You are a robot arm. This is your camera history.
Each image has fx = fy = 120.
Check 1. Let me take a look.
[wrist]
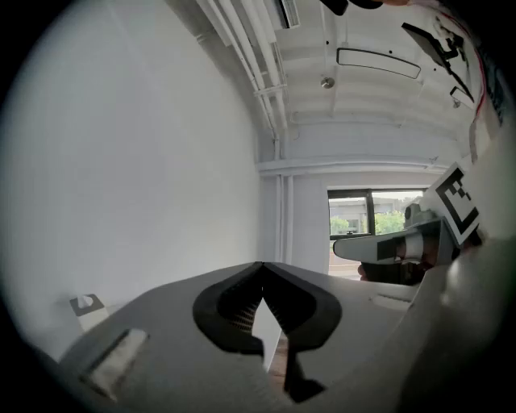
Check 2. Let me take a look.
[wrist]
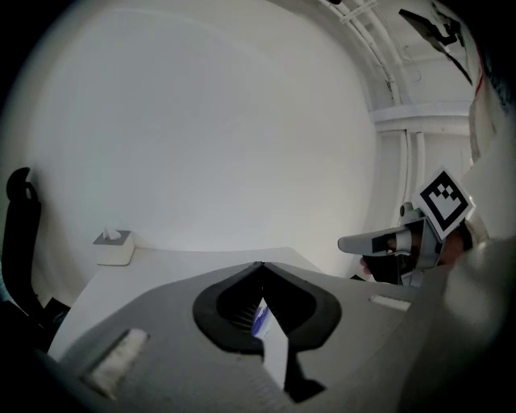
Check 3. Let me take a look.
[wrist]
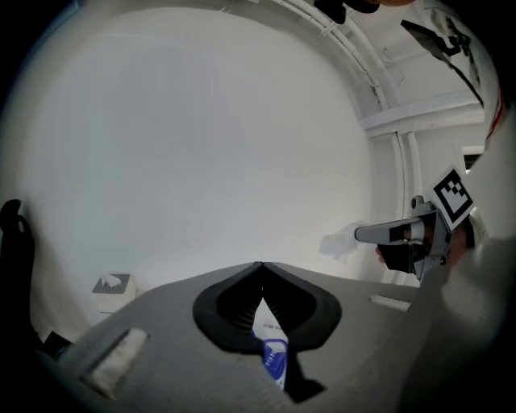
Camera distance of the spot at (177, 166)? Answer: 0.33 metres.
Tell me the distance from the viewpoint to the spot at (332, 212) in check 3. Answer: 0.67 metres.
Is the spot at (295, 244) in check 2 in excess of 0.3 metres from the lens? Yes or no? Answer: Yes.
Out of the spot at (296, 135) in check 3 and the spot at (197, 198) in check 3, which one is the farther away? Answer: The spot at (296, 135) in check 3.
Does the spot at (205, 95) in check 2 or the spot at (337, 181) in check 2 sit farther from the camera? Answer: The spot at (337, 181) in check 2.
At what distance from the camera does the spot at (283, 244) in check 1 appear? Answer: 1.79 metres.
